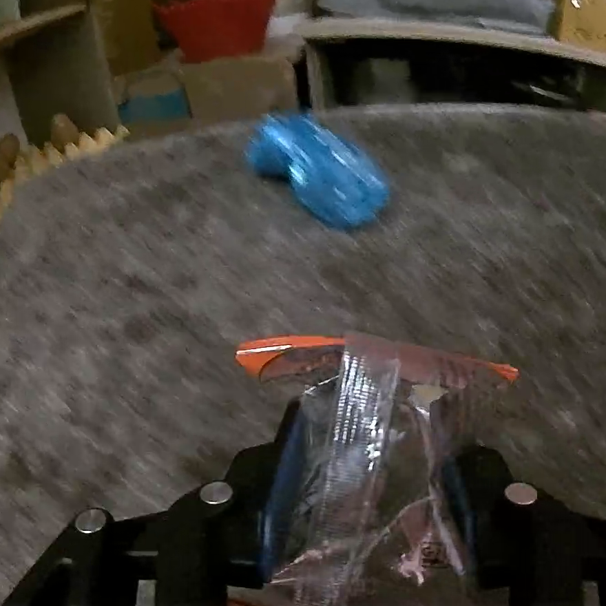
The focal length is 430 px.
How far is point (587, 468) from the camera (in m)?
0.146
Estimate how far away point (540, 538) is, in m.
0.061
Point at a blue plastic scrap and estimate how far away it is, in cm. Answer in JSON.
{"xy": [337, 183], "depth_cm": 25.2}
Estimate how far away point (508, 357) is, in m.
0.188
